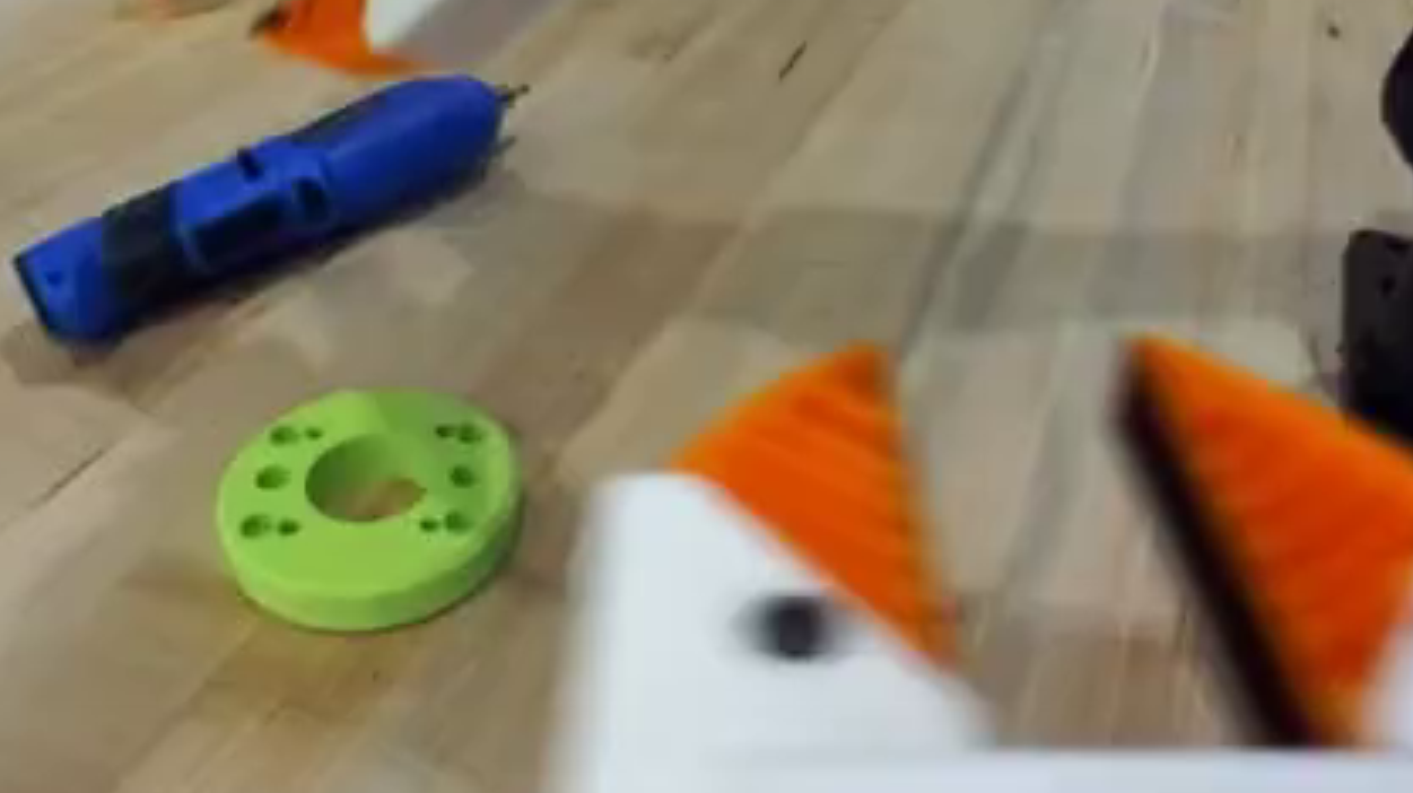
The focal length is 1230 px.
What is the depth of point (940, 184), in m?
0.56
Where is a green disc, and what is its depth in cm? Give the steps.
Location: (367, 499)
Edges: (218, 510), (516, 510)
Size in pixels = 516 - 218 = 298 px
Actual size ~ 8.5 cm
Distance = focal length * actual size / size in pixels = 1230 * 8.5 / 298 = 35.1 cm
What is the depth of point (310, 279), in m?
0.48
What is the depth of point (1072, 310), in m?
0.49
